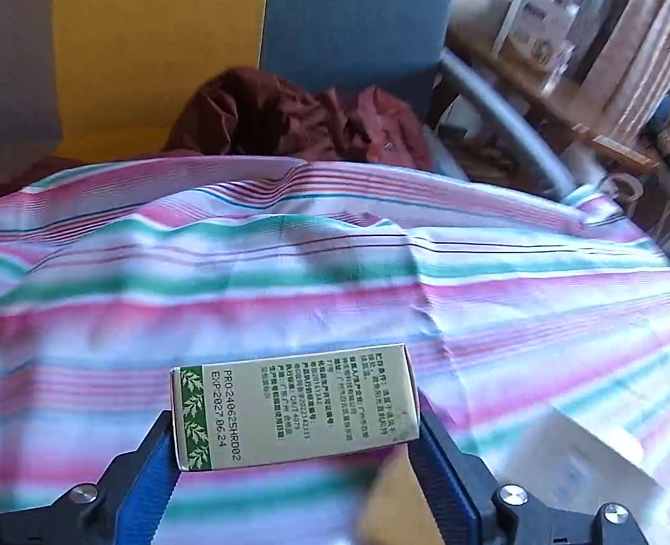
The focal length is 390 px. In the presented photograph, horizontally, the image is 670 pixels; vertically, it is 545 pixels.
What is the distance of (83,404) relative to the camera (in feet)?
0.562

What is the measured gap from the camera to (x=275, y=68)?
63.7 centimetres

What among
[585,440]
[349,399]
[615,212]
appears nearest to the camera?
[349,399]

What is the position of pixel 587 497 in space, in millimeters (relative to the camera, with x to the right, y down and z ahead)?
(143, 116, 153)

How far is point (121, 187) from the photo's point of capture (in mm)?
295

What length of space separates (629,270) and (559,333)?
0.237 metres

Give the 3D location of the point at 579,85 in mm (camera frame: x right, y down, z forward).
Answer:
(879, -678, 1065)

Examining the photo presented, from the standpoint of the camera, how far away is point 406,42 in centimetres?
67.1

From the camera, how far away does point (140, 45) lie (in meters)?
0.526

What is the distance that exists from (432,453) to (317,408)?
0.031 m

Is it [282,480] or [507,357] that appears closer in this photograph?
[282,480]

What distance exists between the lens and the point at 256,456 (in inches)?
3.33

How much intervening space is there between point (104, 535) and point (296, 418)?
54 mm

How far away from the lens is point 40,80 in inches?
19.10

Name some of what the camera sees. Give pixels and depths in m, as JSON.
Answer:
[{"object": "small green box", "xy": [296, 407], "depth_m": 0.092}]

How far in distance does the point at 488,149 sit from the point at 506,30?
44.5 centimetres

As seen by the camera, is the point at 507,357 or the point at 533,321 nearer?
the point at 507,357

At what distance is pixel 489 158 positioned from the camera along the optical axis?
115.3 cm
